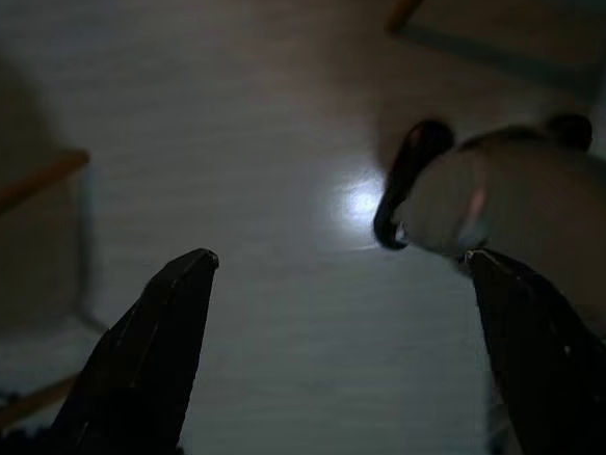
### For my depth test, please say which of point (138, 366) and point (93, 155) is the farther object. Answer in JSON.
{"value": "point (93, 155)"}

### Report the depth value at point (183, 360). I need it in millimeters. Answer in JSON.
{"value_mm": 87}

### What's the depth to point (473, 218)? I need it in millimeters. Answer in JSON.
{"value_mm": 221}

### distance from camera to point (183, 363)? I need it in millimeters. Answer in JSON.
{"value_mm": 87}

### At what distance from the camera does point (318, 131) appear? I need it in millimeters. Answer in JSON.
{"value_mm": 553}

